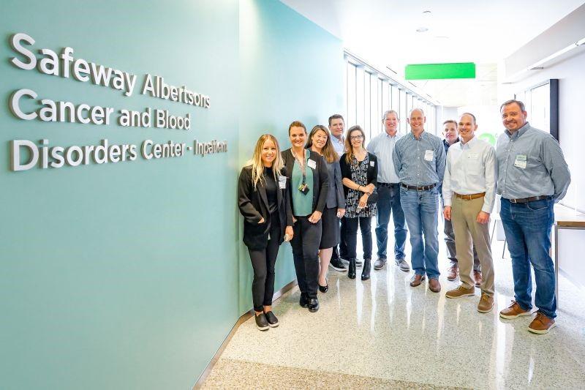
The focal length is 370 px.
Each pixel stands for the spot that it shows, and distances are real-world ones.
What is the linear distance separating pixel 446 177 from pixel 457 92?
954 cm

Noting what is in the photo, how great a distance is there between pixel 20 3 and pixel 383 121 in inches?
160

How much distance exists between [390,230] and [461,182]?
11.7 ft

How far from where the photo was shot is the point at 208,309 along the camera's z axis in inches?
97.4

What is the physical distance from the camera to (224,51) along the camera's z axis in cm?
265

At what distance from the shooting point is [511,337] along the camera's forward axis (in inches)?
115

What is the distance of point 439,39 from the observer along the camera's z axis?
18.2 ft

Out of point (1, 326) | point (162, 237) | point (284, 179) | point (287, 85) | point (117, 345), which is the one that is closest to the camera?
point (1, 326)

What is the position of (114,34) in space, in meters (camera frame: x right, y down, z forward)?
(-0.71, -0.64, 1.49)

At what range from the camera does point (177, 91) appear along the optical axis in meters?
2.00

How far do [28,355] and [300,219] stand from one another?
2434mm

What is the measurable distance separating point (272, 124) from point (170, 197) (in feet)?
5.85

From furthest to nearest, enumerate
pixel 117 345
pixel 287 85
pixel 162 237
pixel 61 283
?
pixel 287 85, pixel 162 237, pixel 117 345, pixel 61 283

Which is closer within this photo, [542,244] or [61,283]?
[61,283]

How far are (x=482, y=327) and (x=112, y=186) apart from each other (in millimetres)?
3020

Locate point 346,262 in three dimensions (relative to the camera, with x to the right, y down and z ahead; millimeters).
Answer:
(701, 877, 4875)

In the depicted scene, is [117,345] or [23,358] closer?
[23,358]

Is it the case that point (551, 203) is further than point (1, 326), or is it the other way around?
point (551, 203)

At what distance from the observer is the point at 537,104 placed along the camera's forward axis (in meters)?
5.36

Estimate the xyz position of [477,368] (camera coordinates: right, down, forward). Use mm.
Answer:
(1235, 1159, 2500)

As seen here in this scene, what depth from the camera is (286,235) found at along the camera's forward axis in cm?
323

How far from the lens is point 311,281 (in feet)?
11.4

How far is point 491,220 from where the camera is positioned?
5641 mm
